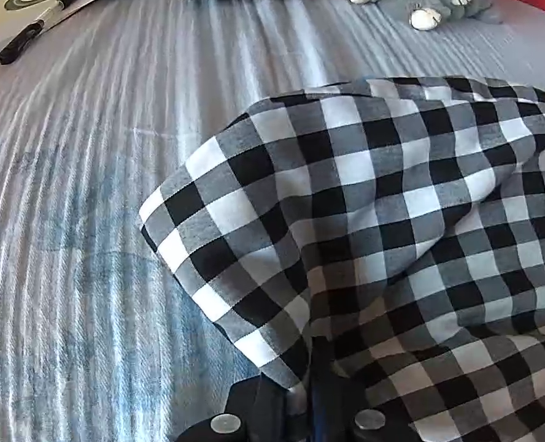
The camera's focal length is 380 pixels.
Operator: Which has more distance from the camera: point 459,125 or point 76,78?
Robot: point 76,78
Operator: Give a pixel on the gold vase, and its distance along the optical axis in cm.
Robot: Not in frame.
